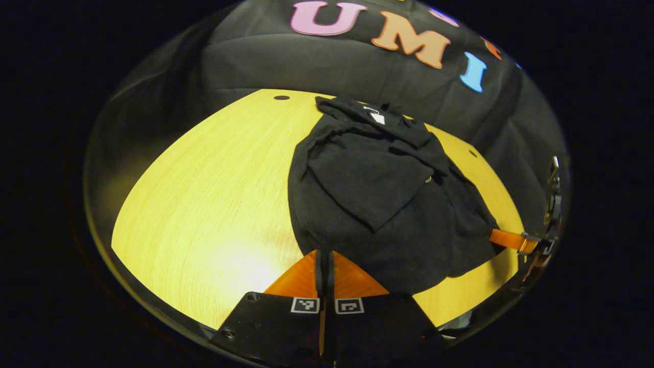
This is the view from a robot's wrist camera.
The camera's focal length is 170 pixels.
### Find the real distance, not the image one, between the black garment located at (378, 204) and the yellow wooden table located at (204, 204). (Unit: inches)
8.8 inches

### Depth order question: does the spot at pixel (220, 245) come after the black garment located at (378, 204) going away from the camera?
no

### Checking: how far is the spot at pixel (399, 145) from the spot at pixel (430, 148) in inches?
3.3 inches

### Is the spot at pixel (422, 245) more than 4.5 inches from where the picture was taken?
yes

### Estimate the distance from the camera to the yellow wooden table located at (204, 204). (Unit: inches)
6.2 inches

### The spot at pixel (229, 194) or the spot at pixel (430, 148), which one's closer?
the spot at pixel (229, 194)

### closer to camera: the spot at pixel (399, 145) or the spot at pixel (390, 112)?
the spot at pixel (399, 145)

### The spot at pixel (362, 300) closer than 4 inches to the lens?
yes

